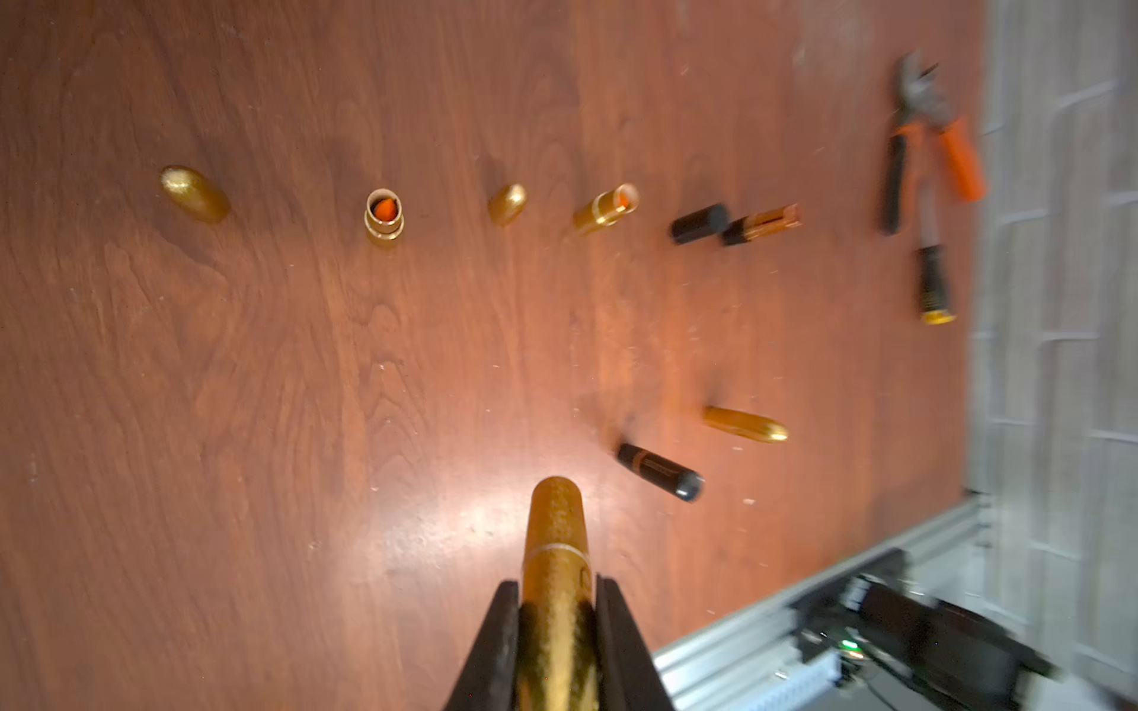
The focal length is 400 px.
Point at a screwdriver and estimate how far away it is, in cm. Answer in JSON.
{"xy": [934, 287], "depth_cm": 48.0}
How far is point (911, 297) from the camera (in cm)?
48.2
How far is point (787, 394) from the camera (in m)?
0.41
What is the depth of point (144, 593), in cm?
21.9
